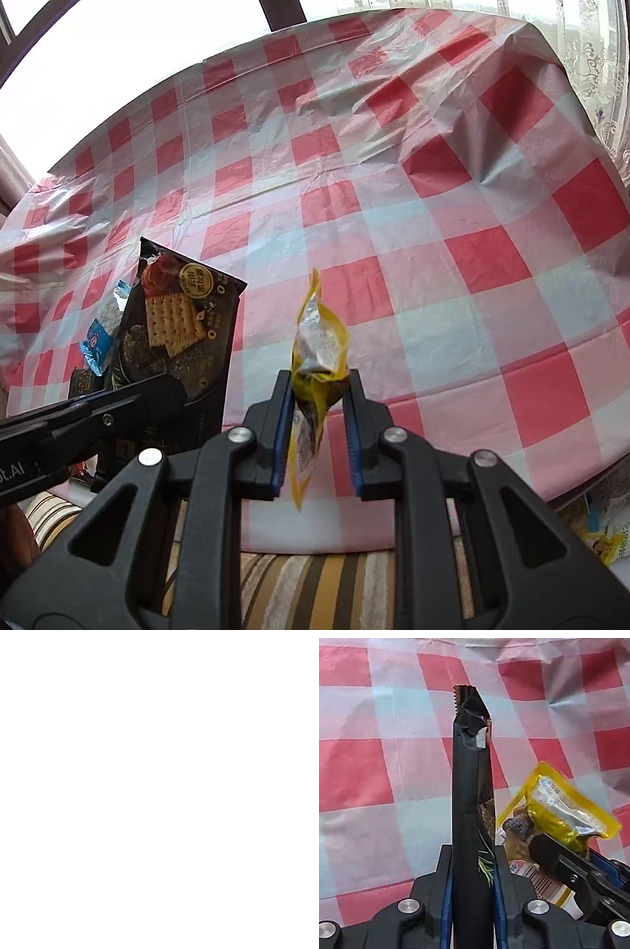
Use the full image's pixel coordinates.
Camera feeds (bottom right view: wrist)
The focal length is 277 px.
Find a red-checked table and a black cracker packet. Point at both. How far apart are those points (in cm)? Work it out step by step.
Red-checked table: at (349, 652), depth ≈ 22.7 cm
Black cracker packet: at (473, 796), depth ≈ 10.2 cm
Offset across the image ≈ 17.6 cm
Depth offset = 22.7 - 10.2 = 12.5 cm
Straight-line distance = √(offset across the image² + depth offset²) = √(17.6² + 12.5²) = 21.6 cm
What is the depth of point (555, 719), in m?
0.345
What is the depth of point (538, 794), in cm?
16.4
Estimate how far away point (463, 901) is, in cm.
9.1
